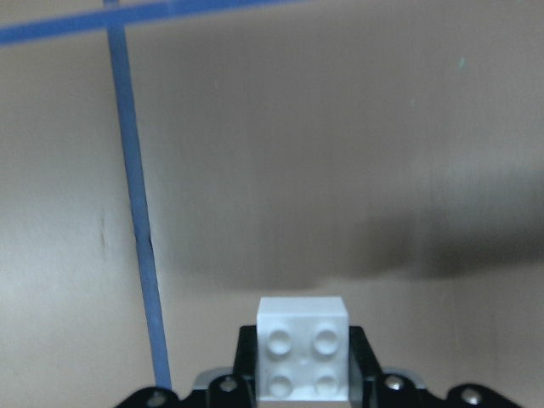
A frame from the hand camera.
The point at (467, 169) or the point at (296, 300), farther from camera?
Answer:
the point at (467, 169)
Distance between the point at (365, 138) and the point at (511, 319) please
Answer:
0.124 meters
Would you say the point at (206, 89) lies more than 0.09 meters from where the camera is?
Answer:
yes
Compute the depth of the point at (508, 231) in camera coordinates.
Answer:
0.205 meters
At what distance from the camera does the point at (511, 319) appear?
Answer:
0.210 meters
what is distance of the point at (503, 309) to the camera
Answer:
0.210 meters
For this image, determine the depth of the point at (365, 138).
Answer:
0.207 meters
